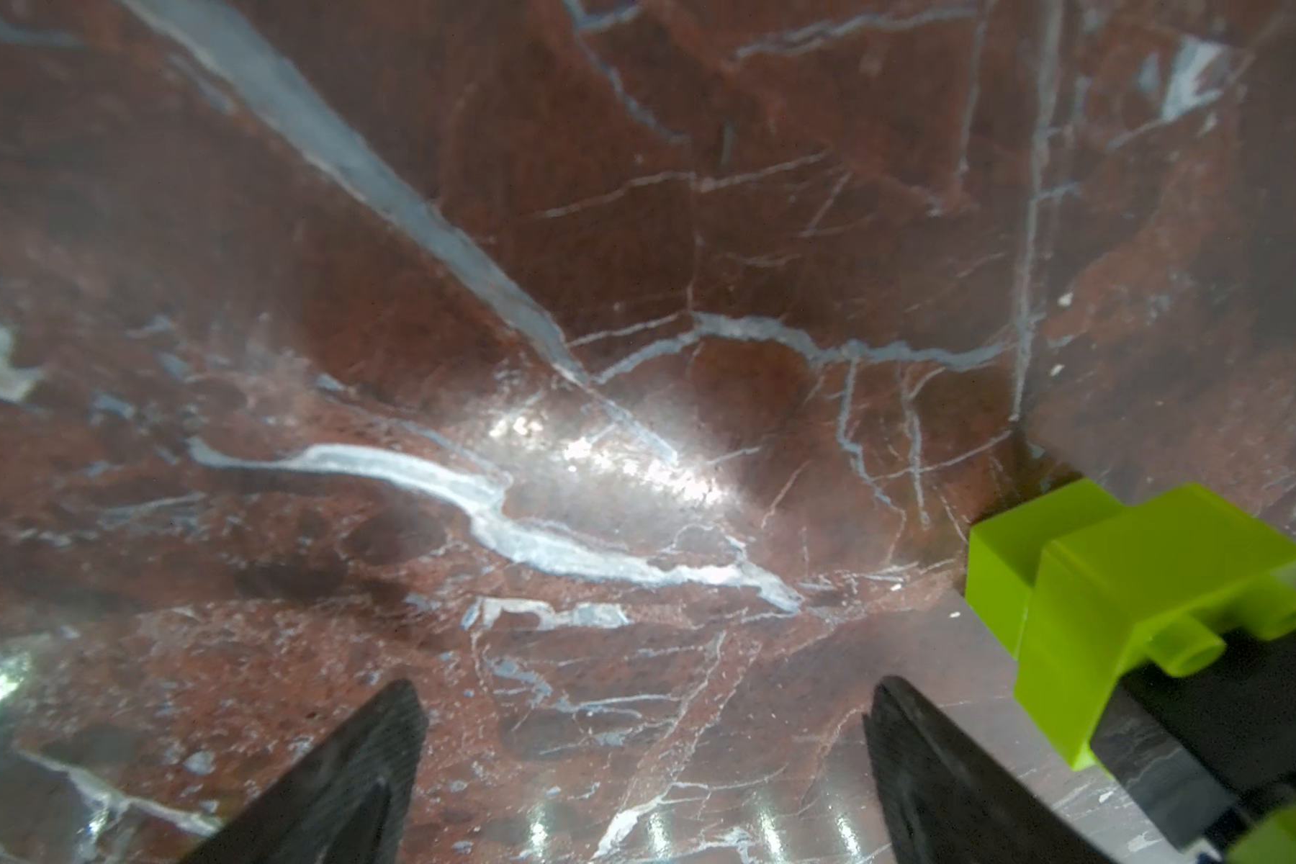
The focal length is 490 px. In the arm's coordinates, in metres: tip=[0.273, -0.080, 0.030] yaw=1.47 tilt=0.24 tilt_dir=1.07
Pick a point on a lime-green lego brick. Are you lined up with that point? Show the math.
Lime-green lego brick: pixel (1010, 538)
Going straight down, the gripper lands at: (626, 611)
Offset right in the image ≈ 0.093 m
Offset up in the image ≈ 0.010 m
Image right, in the arm's axes = (cos(yaw), sin(yaw)) = (cos(1.47), sin(1.47)) = (0.101, 0.995)
Image up, in the arm's axes = (-sin(yaw), cos(yaw)) = (-0.995, 0.101)
Move = offset right * image right + offset up * image up = 0.093 * (0.101, 0.995) + 0.010 * (-0.995, 0.101) = (-0.001, 0.094) m
Target = tip + move = (0.273, -0.080) + (-0.001, 0.094) = (0.272, 0.014) m
Length of the move = sqrt((-0.001)^2 + 0.094^2) = 0.094 m
Lined up (within 0.02 m)? 0.094 >= 0.02, so no
